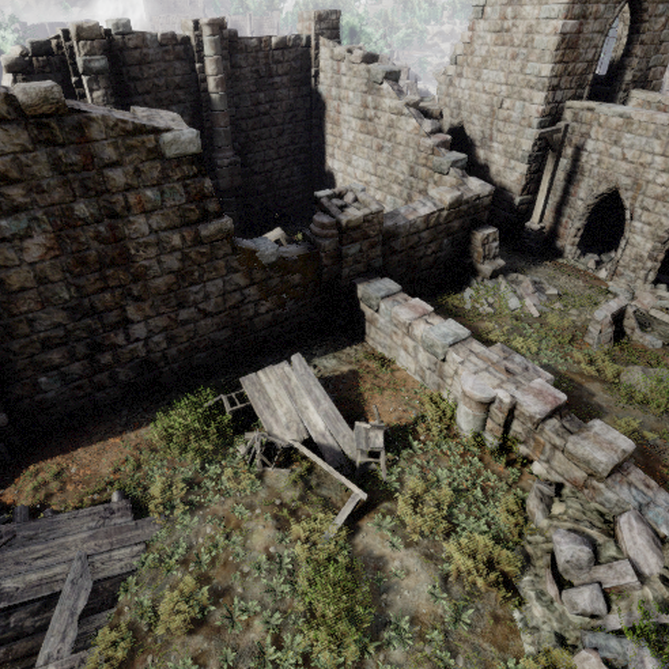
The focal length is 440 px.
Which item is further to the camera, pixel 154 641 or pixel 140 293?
pixel 140 293

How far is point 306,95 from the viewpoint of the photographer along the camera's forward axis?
18.2 metres

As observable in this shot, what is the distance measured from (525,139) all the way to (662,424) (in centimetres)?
1129

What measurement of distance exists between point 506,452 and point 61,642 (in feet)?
25.9

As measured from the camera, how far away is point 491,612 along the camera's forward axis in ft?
21.7

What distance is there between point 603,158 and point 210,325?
14270 millimetres

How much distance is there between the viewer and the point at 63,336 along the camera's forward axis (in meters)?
8.53

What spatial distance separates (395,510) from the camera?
7.94 m

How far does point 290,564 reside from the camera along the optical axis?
708 cm

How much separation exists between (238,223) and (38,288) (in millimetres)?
12127

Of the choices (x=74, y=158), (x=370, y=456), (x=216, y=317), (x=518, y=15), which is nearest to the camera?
(x=74, y=158)

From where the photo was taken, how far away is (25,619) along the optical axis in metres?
6.04

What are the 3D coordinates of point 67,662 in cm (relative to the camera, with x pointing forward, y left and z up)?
(590, 356, -432)

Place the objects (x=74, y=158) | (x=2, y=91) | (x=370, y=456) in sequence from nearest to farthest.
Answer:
(x=2, y=91)
(x=74, y=158)
(x=370, y=456)

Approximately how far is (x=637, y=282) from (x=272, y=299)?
1251 centimetres

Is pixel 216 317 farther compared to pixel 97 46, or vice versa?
pixel 97 46

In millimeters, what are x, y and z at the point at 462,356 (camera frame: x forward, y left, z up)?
(9259, -2629, -426)

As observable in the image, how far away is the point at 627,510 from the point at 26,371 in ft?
36.0

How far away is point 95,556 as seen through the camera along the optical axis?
6.88 meters

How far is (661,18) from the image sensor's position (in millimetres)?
15303

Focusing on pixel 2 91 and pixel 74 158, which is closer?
pixel 2 91

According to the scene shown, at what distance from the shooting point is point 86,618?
6362 mm

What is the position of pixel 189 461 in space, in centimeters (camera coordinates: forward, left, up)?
(880, 294, -253)
